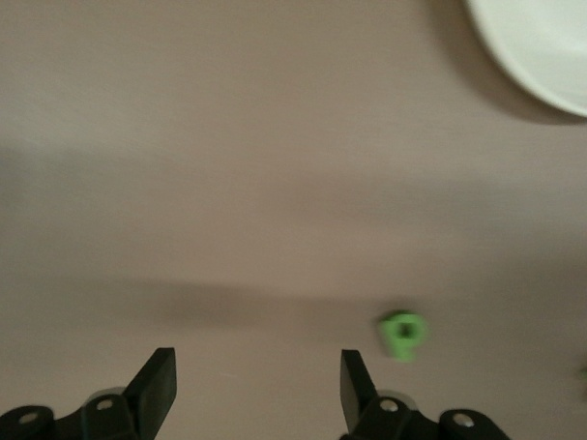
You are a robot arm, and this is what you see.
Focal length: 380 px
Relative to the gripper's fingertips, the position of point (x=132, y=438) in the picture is lower.
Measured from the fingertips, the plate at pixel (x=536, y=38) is 239 mm away.
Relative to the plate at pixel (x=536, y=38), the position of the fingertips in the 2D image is lower.
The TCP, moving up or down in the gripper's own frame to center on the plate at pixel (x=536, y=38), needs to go 170 mm up.
